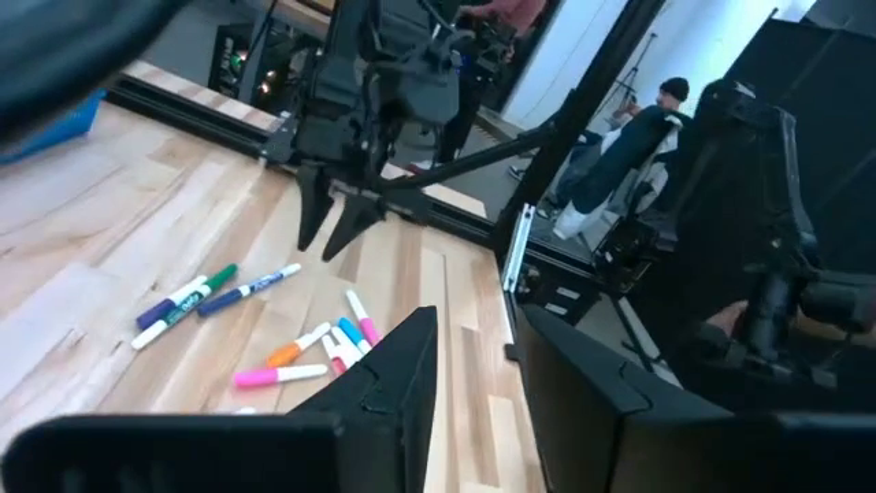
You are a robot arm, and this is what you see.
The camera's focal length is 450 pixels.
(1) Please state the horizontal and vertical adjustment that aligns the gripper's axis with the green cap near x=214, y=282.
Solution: 246 millimetres left, then 131 millimetres down
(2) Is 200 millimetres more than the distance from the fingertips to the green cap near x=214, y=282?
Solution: no
